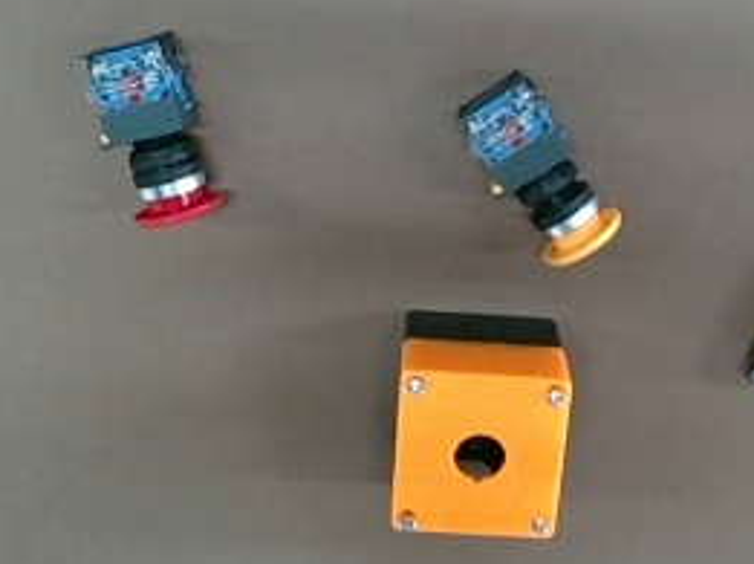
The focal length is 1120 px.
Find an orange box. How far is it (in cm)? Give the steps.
Location: (489, 389)
Edges: (476, 532), (489, 316)
Size in the image = sqrt((489 - 476)^2 + (532 - 316)^2) = 216 px
Real size ≈ 9.6 cm
Distance = focal length * real size / size in the image = 1120 * 9.6 / 216 = 49.8 cm
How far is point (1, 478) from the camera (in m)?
0.547
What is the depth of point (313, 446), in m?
0.545
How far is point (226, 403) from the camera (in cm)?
53.6
